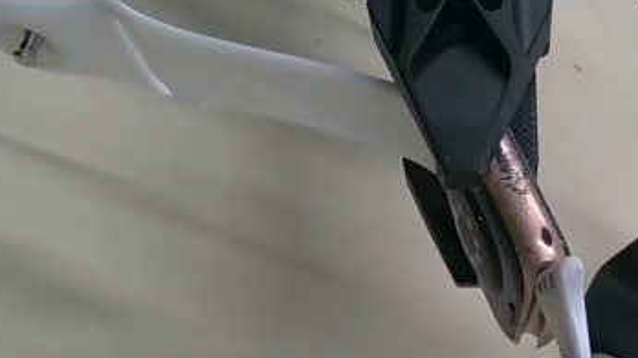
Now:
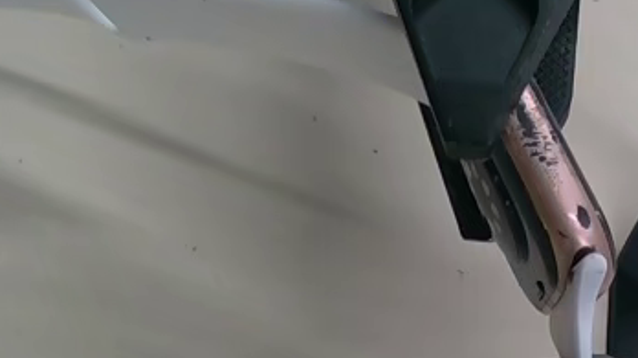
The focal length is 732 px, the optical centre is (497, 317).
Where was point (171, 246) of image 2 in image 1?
[177, 328]
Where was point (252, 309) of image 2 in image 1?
out of view
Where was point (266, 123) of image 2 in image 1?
[253, 217]
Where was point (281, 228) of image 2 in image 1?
[271, 307]
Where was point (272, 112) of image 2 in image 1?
[257, 207]
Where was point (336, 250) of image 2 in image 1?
[320, 324]
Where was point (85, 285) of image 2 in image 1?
out of view
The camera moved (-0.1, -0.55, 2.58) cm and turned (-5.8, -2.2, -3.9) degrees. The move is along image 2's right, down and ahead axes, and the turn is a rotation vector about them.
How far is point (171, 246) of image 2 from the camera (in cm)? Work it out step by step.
Same point in image 1: (177, 328)
Lens distortion: small
Corrected for the turn = (177, 328) rotated by (5.8, 2.2, 3.9) degrees = (211, 234)
Parallax in x = 211 - 171 = 40 px
Pixels from centre = 211 - 497 = -286 px
Depth = (focal length · move right - pixels from centre · move ahead) / parallax = (732 · (-0.1) - (-286) · 2.58) / 40 = (-73.2 - (-737.88)) / 40 = 664.68 / 40 = 16.6 cm
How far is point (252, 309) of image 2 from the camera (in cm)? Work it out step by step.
Same point in image 1: out of view, so can't triangulate
Estimated depth ≈ 16.8 cm
